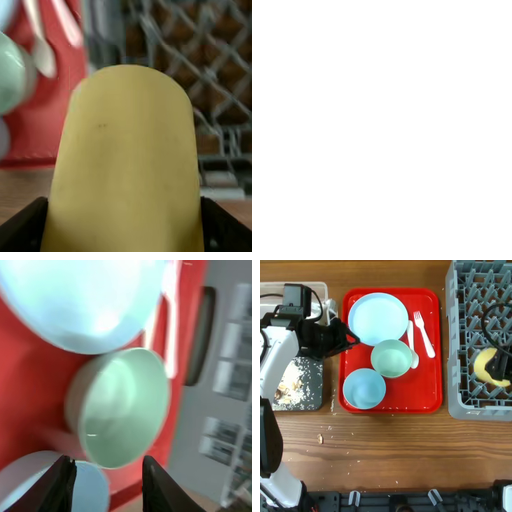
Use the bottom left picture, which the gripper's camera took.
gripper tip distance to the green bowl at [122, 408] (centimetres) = 17
